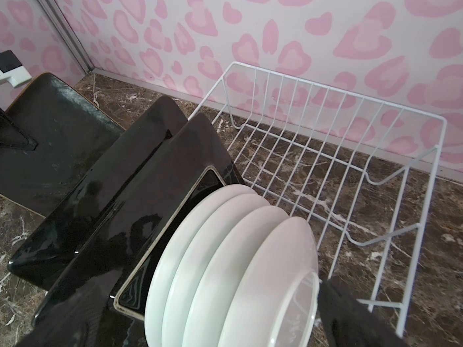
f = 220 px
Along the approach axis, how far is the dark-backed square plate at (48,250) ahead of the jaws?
About 0.076 metres
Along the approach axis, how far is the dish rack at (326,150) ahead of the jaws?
About 0.344 metres
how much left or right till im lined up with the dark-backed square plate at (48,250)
0.138 metres to the left
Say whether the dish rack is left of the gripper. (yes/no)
No
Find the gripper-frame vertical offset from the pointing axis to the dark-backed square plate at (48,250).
0.056 metres down
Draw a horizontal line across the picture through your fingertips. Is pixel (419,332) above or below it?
Below
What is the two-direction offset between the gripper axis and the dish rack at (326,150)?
0.229 metres to the right, 0.080 metres down
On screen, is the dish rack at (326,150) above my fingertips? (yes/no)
Yes
